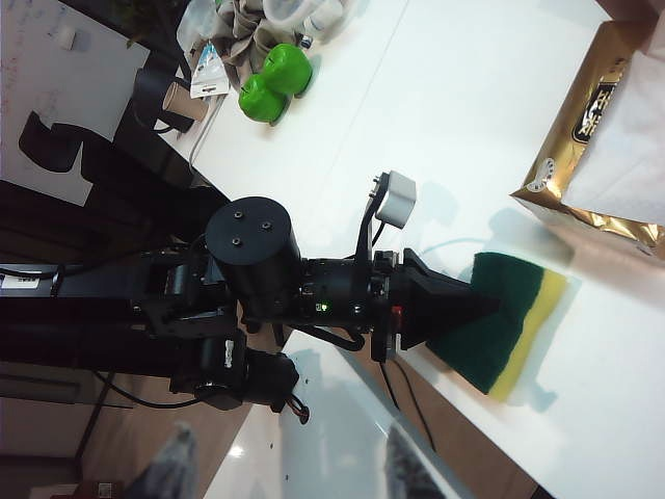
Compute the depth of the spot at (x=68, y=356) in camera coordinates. Looks like 0.442 m.
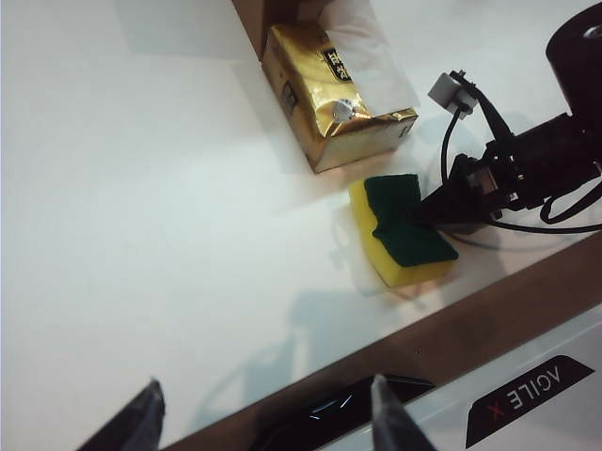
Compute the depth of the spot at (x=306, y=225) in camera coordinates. Looks like 0.395 m.
